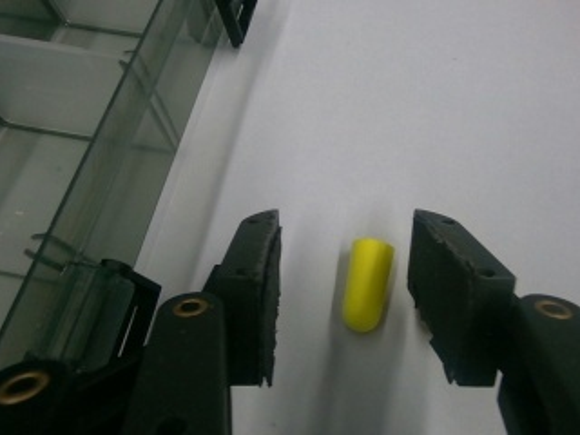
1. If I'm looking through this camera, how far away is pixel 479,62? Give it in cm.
15.1 cm.
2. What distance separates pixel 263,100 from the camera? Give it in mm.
146 mm.
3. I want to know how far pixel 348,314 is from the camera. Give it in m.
0.108 m.
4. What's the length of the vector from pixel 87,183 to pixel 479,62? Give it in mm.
145 mm.
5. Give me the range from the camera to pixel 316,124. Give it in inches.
5.6 in.
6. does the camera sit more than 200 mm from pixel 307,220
No.
